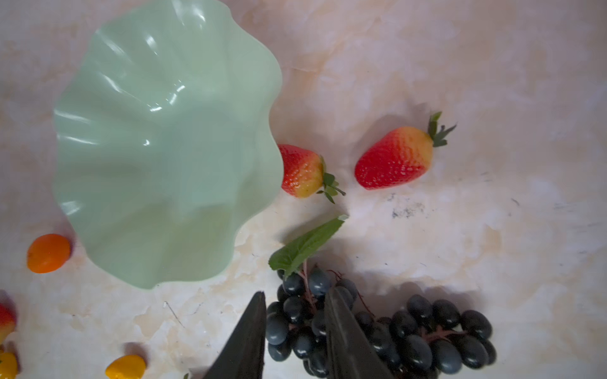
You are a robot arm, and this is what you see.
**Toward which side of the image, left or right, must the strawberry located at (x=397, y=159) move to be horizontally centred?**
left

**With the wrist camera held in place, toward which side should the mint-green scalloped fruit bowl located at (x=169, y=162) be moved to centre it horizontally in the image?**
right

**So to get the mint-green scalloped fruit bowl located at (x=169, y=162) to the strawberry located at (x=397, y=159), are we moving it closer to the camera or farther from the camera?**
closer

